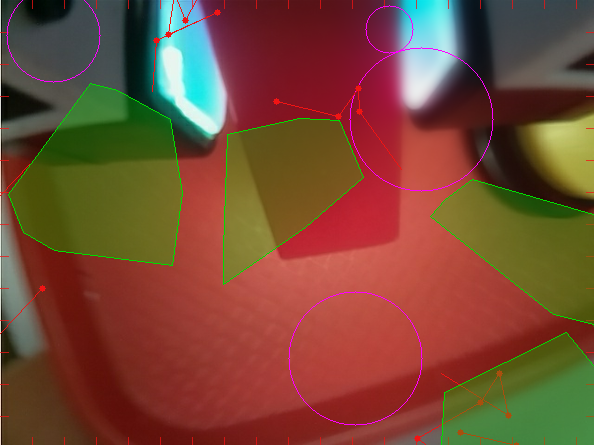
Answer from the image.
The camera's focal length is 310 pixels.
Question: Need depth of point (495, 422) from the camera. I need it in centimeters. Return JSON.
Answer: {"answer_cm": 13.1}

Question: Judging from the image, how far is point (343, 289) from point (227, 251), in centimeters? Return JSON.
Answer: {"answer_cm": 5.3}

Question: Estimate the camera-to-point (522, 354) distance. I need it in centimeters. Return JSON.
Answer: {"answer_cm": 13.3}

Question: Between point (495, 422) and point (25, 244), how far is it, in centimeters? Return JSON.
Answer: {"answer_cm": 21.6}

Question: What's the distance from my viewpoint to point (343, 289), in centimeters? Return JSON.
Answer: {"answer_cm": 13.4}

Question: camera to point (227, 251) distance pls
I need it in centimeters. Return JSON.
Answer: {"answer_cm": 13.1}

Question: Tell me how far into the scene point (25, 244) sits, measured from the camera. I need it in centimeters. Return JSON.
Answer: {"answer_cm": 11.1}

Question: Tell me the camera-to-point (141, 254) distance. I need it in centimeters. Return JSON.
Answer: {"answer_cm": 12.9}

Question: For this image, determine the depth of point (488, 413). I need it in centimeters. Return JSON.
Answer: {"answer_cm": 13.1}

